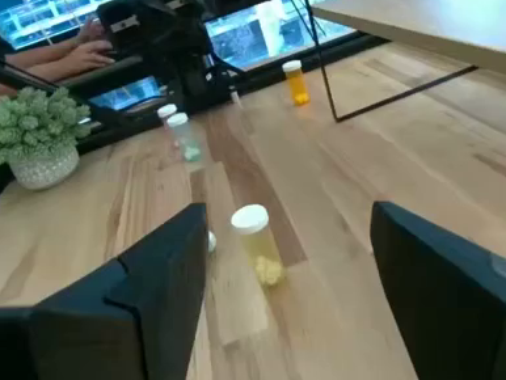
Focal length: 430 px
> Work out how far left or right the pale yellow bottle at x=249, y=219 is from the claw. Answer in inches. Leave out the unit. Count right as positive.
-0.6
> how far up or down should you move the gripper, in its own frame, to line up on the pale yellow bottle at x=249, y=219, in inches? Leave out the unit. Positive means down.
+4.0
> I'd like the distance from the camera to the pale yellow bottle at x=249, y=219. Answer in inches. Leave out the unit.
12.0
